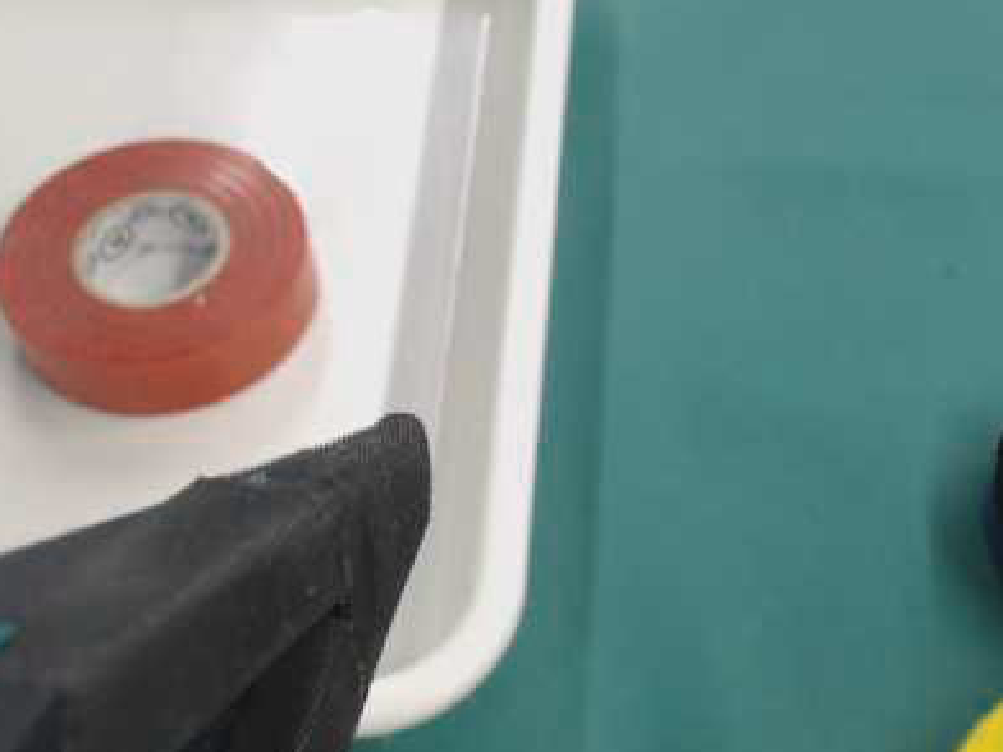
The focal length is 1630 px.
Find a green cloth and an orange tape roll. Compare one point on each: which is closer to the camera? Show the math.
Green cloth: at (981, 88), depth ≈ 46.8 cm
Orange tape roll: at (154, 280), depth ≈ 40.8 cm
Compare the depths: 40.8 < 46.8
Closer: orange tape roll
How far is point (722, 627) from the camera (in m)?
0.365
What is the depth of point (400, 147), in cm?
44.4
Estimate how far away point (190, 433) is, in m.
0.387
